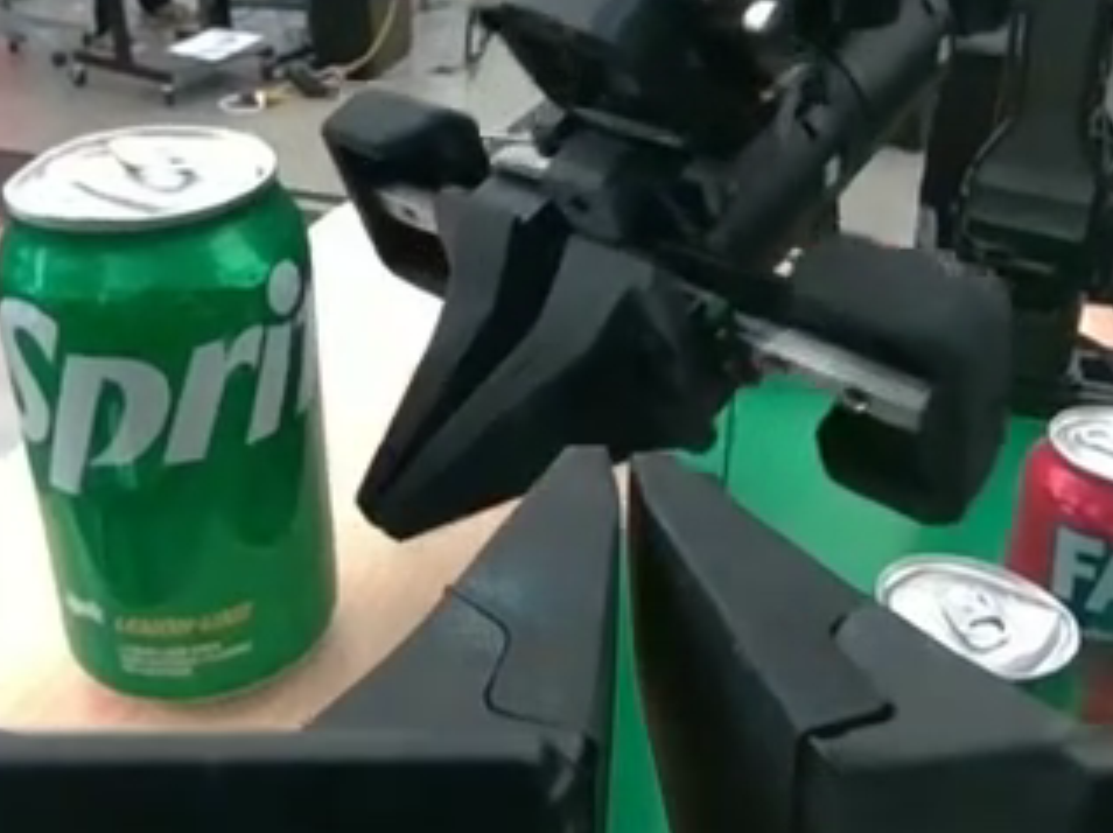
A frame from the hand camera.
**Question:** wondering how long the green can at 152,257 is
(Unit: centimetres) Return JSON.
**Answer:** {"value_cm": 13.2}

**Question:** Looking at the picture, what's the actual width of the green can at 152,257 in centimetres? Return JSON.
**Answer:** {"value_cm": 6.1}

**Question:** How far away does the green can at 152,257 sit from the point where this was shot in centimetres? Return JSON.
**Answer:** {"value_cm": 22.6}

